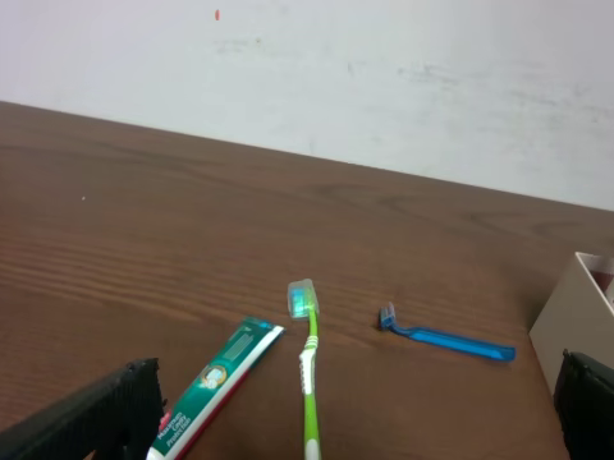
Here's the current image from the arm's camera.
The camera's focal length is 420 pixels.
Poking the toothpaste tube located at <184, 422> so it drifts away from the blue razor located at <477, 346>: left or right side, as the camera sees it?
right

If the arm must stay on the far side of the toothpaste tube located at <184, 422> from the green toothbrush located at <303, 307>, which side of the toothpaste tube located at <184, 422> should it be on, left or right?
left

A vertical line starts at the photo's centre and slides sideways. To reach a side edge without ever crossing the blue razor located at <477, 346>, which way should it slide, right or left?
left

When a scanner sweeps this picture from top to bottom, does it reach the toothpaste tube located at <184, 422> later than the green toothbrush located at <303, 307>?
yes

